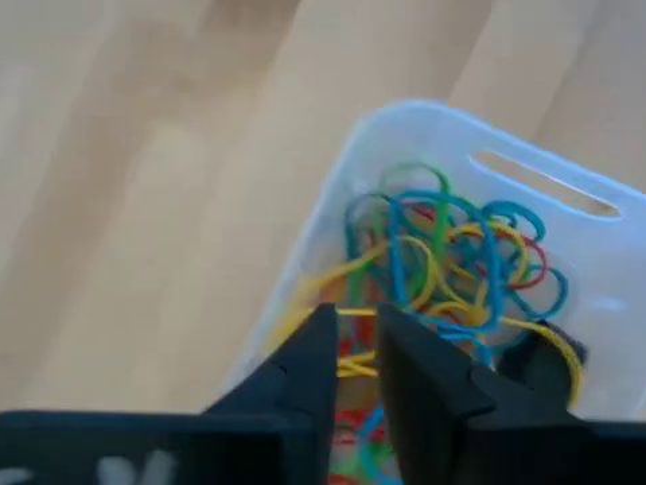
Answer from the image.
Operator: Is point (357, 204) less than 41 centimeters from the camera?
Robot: yes
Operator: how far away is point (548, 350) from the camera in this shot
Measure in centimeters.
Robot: Roughly 19.3 centimeters.
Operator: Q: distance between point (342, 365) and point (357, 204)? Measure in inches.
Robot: 3.0 inches or so.
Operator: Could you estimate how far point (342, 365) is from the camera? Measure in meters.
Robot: The depth is 0.192 meters.
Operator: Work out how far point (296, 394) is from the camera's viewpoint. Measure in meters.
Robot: I'd say 0.062 meters.
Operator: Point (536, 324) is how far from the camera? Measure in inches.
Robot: Approximately 7.7 inches.
